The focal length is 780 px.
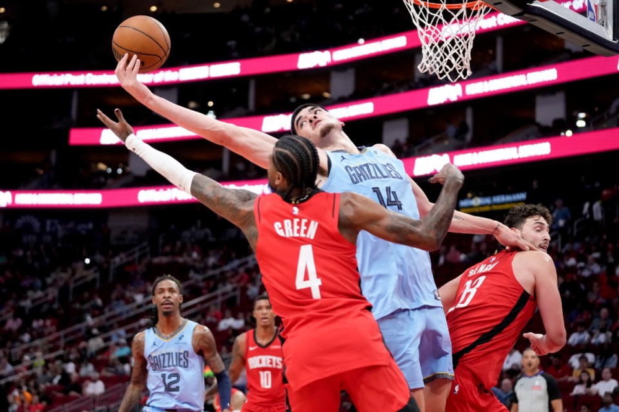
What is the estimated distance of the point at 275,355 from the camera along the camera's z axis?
8148 mm

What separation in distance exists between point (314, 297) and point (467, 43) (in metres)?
4.91

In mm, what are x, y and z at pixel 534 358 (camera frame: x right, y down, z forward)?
(2714, 1842, 9367)

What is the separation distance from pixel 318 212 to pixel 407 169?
806 inches

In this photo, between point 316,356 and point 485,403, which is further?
point 485,403

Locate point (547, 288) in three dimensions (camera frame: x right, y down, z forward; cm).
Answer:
(139, 48, 452)

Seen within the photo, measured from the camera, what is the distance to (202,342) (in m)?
6.93

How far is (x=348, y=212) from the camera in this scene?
3.24 metres

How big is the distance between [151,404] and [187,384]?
0.35m

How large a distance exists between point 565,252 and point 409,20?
1148cm

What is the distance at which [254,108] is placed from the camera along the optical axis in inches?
1219

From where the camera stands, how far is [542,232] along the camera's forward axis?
4.84 metres

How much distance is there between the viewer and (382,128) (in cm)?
2761

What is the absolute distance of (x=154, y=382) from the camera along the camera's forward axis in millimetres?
6672

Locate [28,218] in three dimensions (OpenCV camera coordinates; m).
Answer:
(-11.30, 0.50, 31.12)

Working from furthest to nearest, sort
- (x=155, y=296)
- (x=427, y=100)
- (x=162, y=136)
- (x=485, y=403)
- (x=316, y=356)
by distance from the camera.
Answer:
(x=162, y=136) > (x=427, y=100) > (x=155, y=296) > (x=485, y=403) > (x=316, y=356)

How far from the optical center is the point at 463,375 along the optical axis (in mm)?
4578

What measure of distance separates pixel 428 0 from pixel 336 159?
14.9 ft

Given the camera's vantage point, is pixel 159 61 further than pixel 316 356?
Yes

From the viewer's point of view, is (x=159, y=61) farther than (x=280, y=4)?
No

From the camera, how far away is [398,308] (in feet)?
12.6

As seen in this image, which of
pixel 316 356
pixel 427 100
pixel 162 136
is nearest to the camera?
pixel 316 356

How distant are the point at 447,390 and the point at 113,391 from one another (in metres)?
14.3
